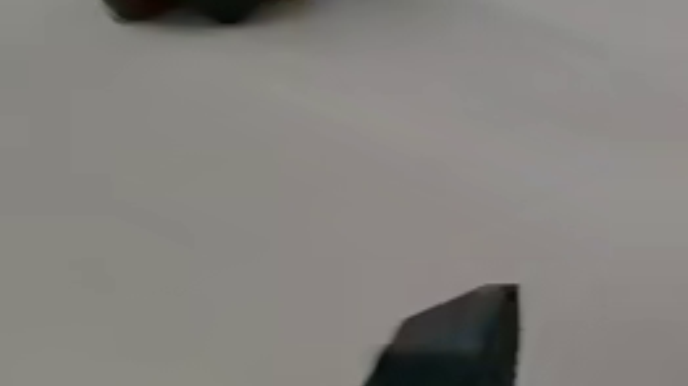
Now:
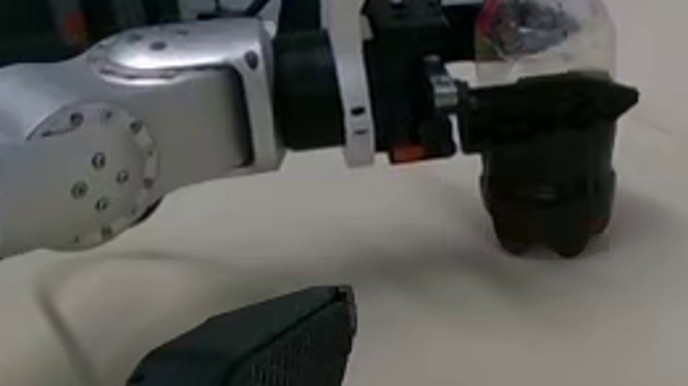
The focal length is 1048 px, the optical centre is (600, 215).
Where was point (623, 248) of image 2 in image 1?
[330, 18]
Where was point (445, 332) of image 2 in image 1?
out of view
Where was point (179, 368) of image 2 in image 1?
on the gripper
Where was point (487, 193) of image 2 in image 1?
out of view
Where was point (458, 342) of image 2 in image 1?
out of view
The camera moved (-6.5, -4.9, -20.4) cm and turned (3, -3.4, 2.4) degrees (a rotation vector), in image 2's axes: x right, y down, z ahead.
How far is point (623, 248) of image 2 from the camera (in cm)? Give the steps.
Match in image 1: (330, 18)
Lens distortion: small
Corrected for the turn = (330, 18) rotated by (-3, 3.4, -2.4) degrees = (391, 86)
Parallax in x = 391 - 623 = -232 px
Pixels from centre = 391 - 600 = -209 px
Depth = (focal length × move right - pixels from centre × move ahead) / parallax = (1048 × (-6.5) - (-209) × (-20.4)) / (-232) = (-6812 - 4263.6) / (-232) = -11075.6 / (-232) = 47.7 cm
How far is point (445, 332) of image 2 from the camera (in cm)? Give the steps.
Match in image 1: out of view, so can't triangulate
Estimated depth ≈ 42.1 cm
